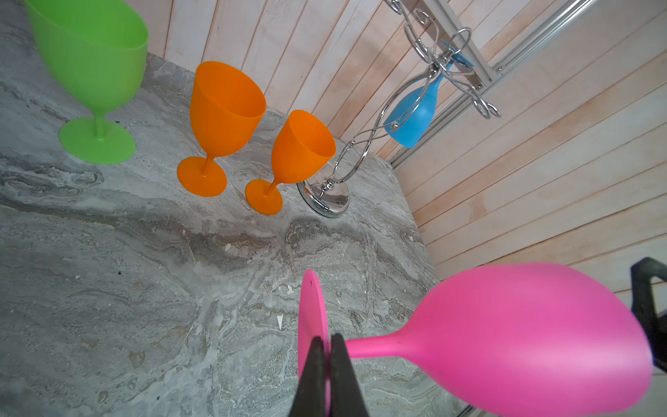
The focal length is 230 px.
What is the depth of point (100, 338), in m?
0.235
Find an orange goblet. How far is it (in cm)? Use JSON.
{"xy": [228, 93], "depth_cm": 31.5}
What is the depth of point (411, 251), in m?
0.690
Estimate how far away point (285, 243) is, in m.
0.426
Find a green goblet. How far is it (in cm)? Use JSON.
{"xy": [75, 48], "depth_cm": 20.0}
